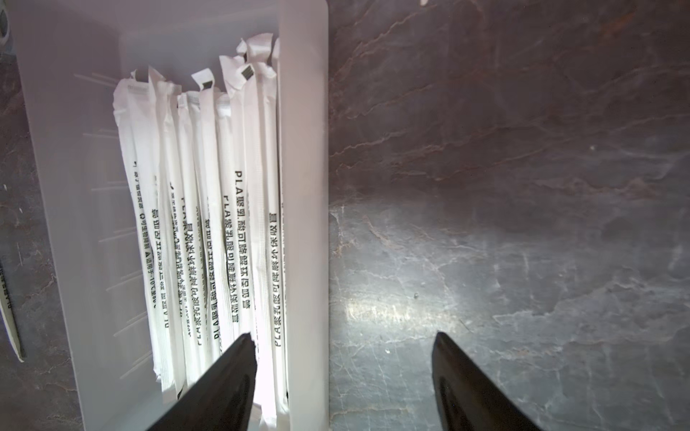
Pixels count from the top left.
Prompt: Relative to the gripper, where exactly is the translucent storage box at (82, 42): left/right, above/below, ahead/behind, in centimetres? Digits only. Use signs: + is right and down and forward.
Response: -18.0, -11.1, 13.3

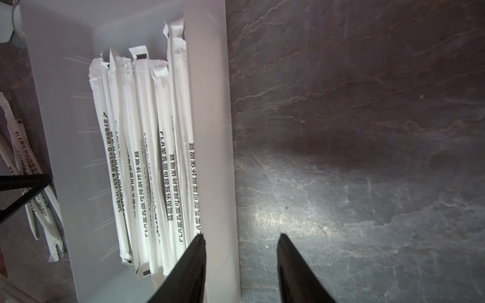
Prompt: Relative to the gripper, where exactly is the translucent storage box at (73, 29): left/right, above/below, ahead/behind, in centimetres? Digits only. Use signs: + is right and down and forward.
Response: -18.0, -11.3, 15.2

